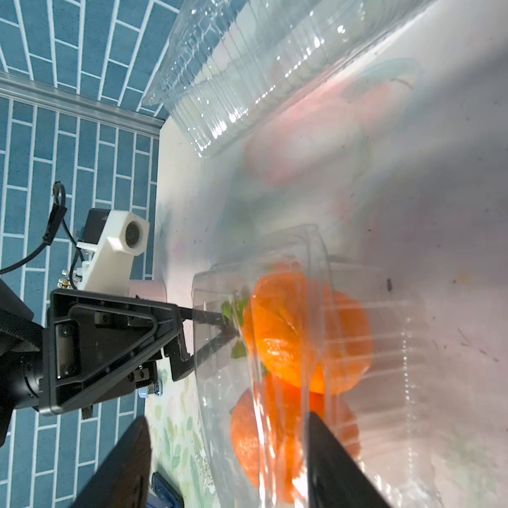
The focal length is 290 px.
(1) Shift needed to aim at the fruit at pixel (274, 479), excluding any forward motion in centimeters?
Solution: 2.2 centimetres to the right, 3.4 centimetres down
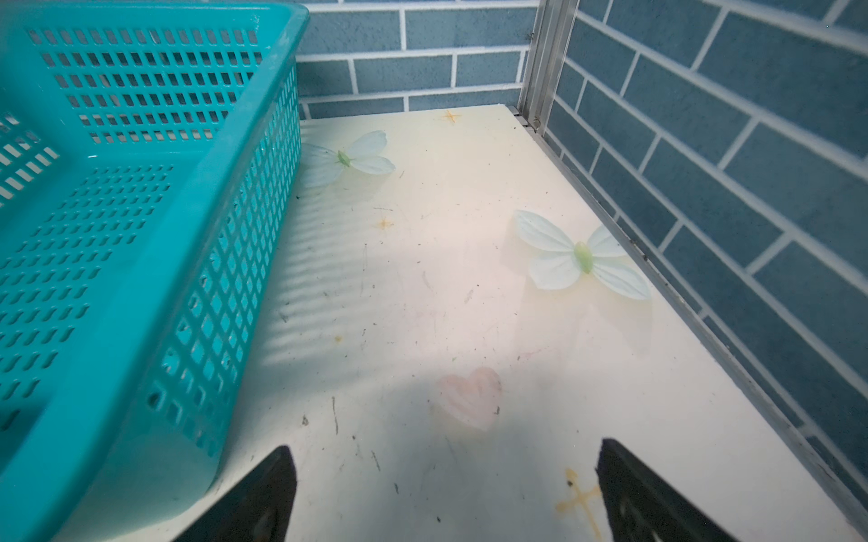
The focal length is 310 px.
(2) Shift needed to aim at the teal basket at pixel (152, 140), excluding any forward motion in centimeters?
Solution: 28.1 centimetres to the left, 6.9 centimetres up
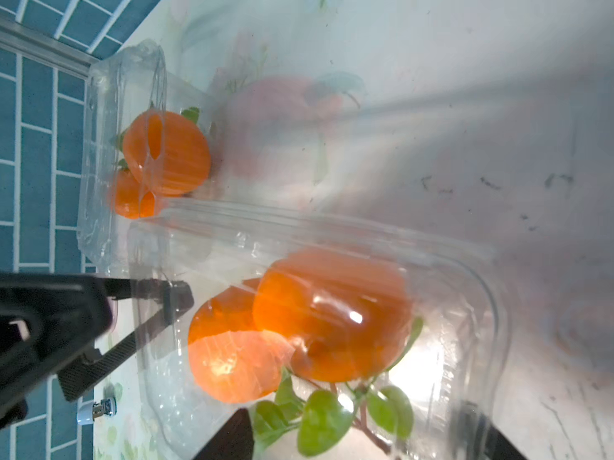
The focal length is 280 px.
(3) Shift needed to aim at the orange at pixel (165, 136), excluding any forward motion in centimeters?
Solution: 15.0 centimetres to the left, 6.9 centimetres up
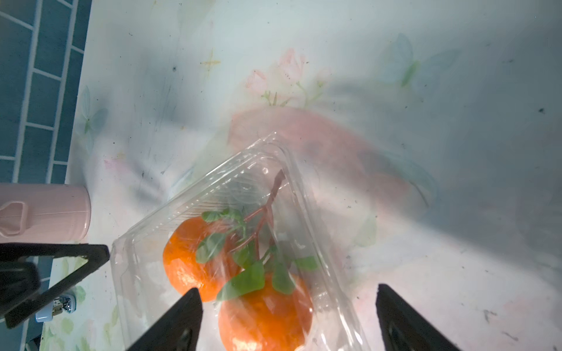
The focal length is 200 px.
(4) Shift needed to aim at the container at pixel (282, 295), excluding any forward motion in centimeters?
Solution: 0.2 centimetres to the left, 2.9 centimetres down
